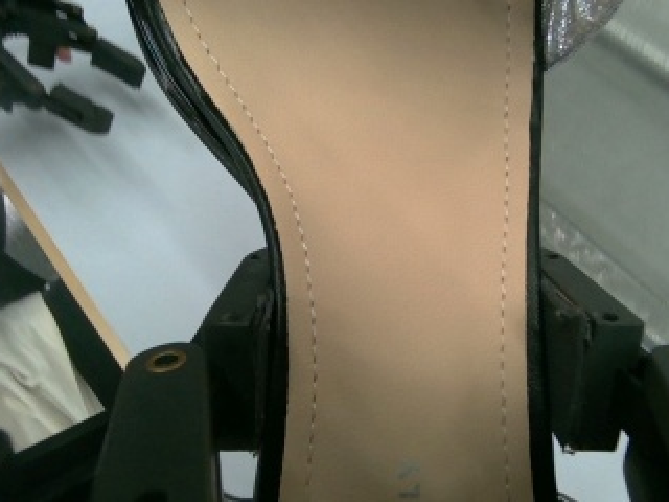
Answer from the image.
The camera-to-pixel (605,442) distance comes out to 7.0 cm.
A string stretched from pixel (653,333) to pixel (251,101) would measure 32.1 cm.
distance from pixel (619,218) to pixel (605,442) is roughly 29.6 cm
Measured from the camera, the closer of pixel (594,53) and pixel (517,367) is pixel (517,367).
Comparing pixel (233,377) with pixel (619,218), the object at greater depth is pixel (619,218).
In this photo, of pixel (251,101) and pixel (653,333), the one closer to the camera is pixel (251,101).
